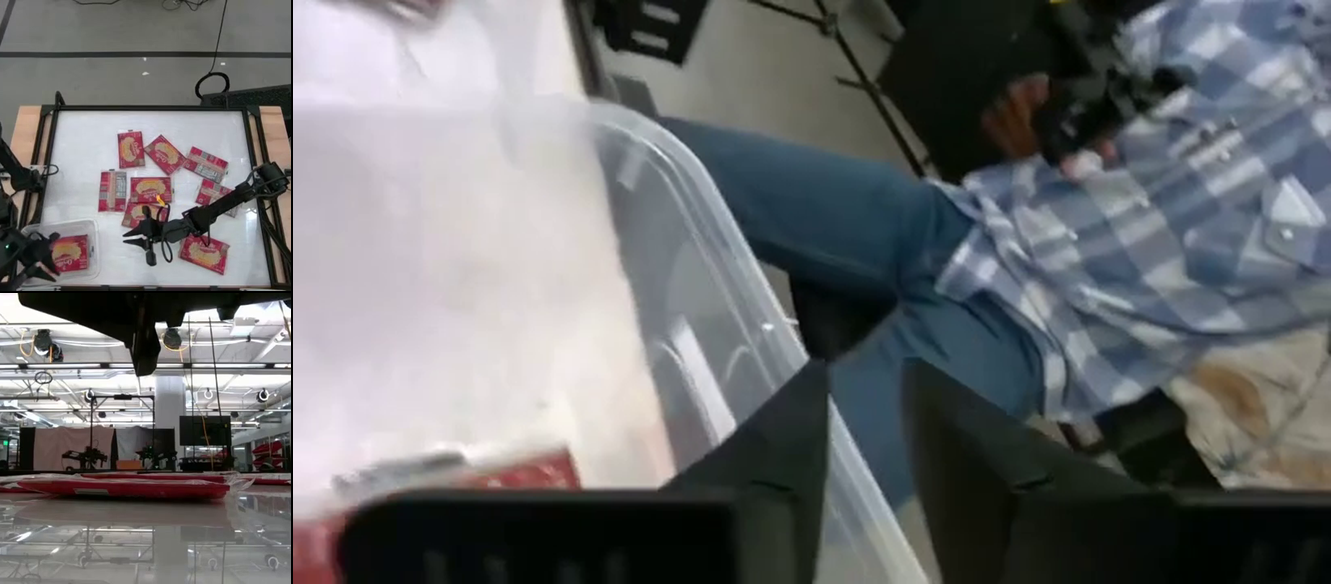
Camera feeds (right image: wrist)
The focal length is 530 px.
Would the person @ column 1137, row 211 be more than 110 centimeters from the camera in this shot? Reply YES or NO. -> NO
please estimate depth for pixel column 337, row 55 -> 31.2 centimeters, roughly.
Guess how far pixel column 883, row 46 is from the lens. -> That's 264.4 centimeters.
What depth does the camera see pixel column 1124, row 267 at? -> Maybe 48.9 centimeters.
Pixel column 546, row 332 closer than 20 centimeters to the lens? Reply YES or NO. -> NO
